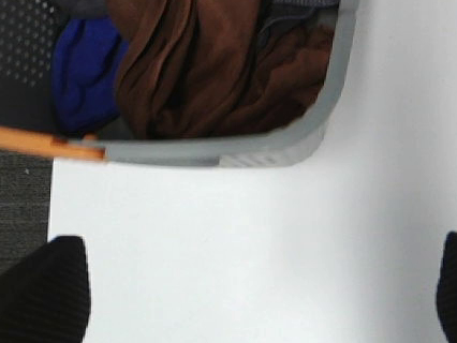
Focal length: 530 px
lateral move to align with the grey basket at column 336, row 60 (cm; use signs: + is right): 4
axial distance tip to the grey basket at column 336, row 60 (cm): 17
